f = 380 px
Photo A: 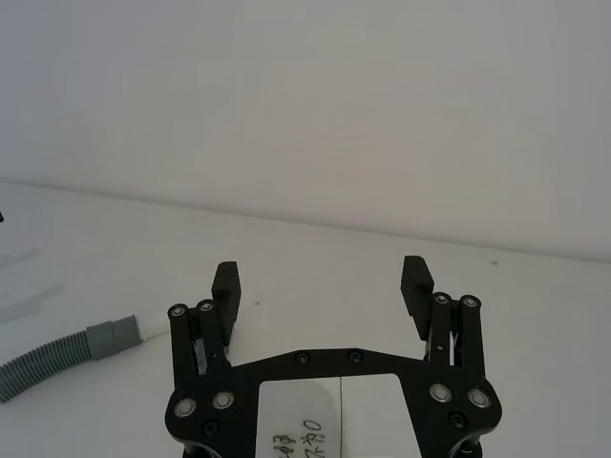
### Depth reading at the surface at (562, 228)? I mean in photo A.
41.4cm

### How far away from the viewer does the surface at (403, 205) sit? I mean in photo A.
44.0cm

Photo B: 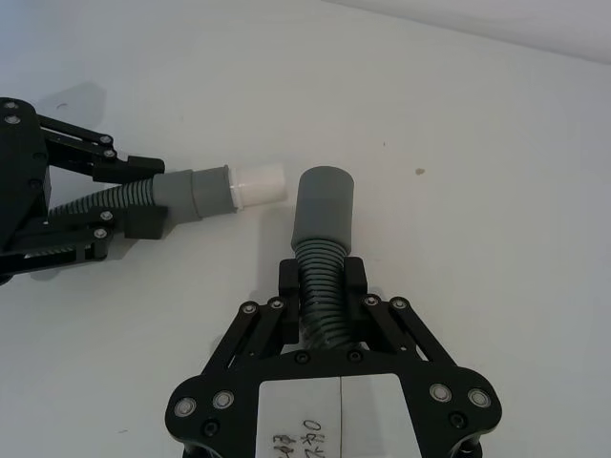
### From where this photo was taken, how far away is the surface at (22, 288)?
16.3cm

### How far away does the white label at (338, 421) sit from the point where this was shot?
9.4cm

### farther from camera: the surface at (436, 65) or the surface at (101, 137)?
the surface at (436, 65)

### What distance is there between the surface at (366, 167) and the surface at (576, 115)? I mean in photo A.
20.5cm

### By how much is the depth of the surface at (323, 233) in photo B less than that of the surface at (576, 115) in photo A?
18.8cm

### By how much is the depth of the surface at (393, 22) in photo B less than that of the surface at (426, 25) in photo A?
9.3cm

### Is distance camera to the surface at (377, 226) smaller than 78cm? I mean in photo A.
yes

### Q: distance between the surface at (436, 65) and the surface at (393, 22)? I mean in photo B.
5.2cm

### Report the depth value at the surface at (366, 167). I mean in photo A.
42.5cm

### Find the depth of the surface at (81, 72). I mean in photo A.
44.4cm

